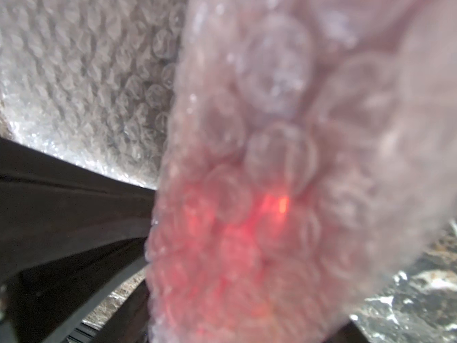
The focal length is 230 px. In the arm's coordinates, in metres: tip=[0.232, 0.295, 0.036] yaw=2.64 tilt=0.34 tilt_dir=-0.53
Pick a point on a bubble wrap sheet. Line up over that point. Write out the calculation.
Bubble wrap sheet: at (85, 17)
Going straight down, the gripper lands at: (247, 239)
Gap right in the picture ≈ -0.073 m
Gap up in the picture ≈ 0.094 m
Picture right, in the arm's axes = (cos(yaw), sin(yaw)) = (cos(2.64), sin(2.64)) = (-0.877, 0.481)
Picture up, in the arm's axes = (-sin(yaw), cos(yaw)) = (-0.481, -0.877)
Move = gap right × picture right + gap up × picture up = -0.073 × (-0.877, 0.481) + 0.094 × (-0.481, -0.877) = (0.019, -0.118) m
Goal = tip + move = (0.232, 0.295) + (0.019, -0.118) = (0.251, 0.177) m
Length of the move = √(0.019² + (-0.118)²) = 0.120 m
Lined up to begin with (within 0.02 m)? 0.120 ≥ 0.02, so no
